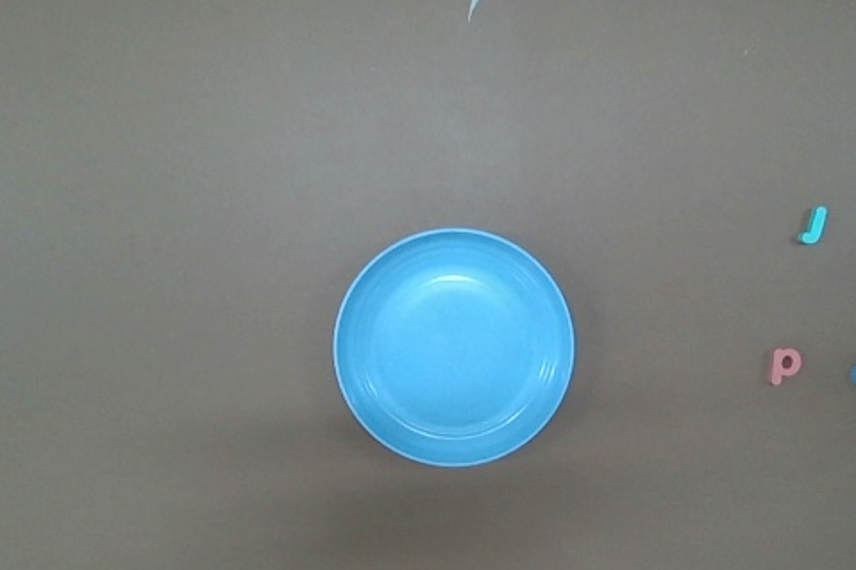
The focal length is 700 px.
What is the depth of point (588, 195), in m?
0.58
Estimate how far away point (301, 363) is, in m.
0.59
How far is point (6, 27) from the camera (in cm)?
54.7
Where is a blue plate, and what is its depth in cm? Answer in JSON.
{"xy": [451, 329], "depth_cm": 58.5}
